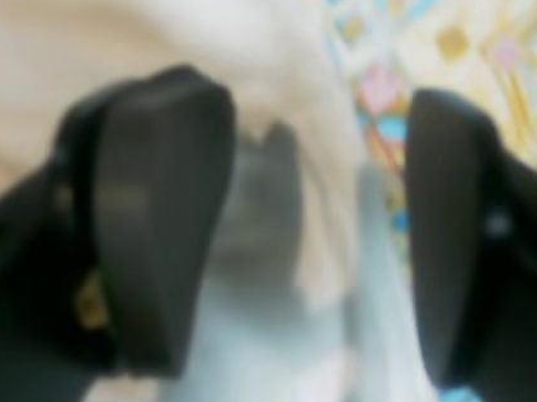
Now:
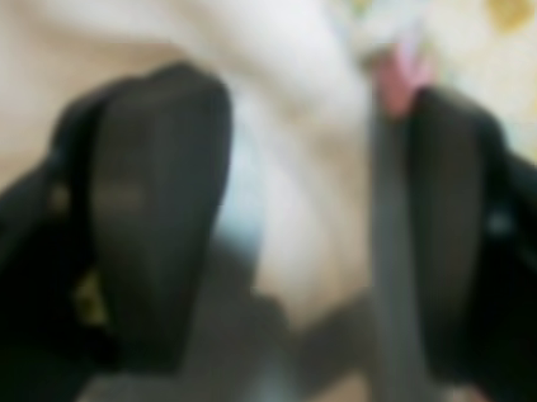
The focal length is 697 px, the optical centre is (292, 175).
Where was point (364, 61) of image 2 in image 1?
[353, 78]
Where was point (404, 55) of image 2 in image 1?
[380, 74]
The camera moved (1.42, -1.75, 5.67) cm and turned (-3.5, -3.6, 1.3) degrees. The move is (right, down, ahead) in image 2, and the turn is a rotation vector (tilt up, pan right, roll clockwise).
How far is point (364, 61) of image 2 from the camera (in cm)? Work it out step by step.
In image 1: (353, 78)
Lens distortion: small
Without the rotation = (353, 78) rotated by (3.5, 3.6, -1.3) degrees = (396, 31)
Parallax in x = 396 − 364 = 32 px
Pixels from centre = 396 − 292 = 104 px
Depth = (focal length × move right − pixels from centre × move ahead) ÷ parallax = (697 × 1.42 − 104 × 5.67) ÷ 32 = (989.74 − 589.68) ÷ 32 = 400.06 ÷ 32 = 12.5 cm
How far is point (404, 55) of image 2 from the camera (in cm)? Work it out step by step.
In image 1: (380, 74)
Lens distortion: small
Without the rotation = (380, 74) rotated by (3.5, 3.6, -1.3) degrees = (423, 26)
Parallax in y = 26 − 55 = -29 px
Pixels from centre = 26 − 175 = -149 px
Depth = (focal length × move down − pixels from centre × move ahead) ÷ parallax = (697 × (-1.75) − (-149) × 5.67) ÷ (-29) = (-1219.75 − (-844.83)) ÷ (-29) = -374.92 ÷ (-29) = 12.9 cm
